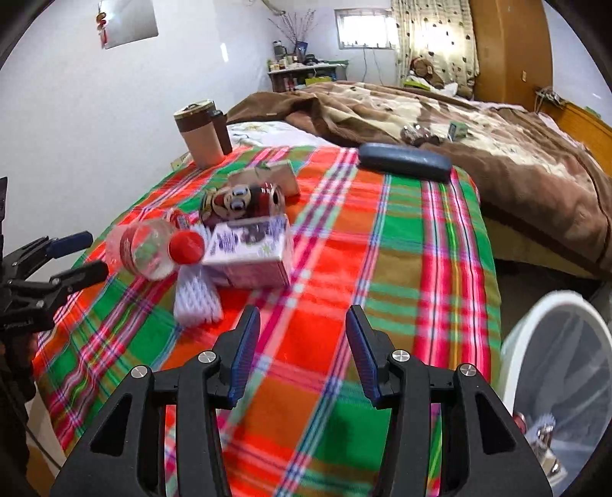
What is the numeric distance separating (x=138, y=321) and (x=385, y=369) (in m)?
0.22

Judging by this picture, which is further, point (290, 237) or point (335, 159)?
point (335, 159)

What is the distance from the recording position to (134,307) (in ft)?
0.65

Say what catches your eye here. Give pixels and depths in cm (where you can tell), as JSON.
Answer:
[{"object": "white bin", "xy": [512, 344]}, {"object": "carton", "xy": [248, 252], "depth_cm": 18.1}, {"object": "bottle", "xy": [143, 248], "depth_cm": 17.9}]

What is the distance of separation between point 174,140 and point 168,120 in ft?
0.47

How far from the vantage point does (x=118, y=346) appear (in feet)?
0.54

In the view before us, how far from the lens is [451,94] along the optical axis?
1.44 metres

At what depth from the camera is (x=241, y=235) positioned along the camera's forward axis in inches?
7.69

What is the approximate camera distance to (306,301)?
0.18 m

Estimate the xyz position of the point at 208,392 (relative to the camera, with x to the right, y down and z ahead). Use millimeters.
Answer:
(-29, 44, 62)

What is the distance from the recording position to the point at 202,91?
1.26 meters

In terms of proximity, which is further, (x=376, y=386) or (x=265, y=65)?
(x=265, y=65)

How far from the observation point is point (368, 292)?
7.02 inches

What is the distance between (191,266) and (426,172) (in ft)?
1.03

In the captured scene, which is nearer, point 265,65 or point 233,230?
point 233,230

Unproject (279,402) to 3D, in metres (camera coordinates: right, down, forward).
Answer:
(-0.013, 0.095, 0.129)

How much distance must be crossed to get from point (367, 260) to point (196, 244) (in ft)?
0.48

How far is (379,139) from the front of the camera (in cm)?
52.4
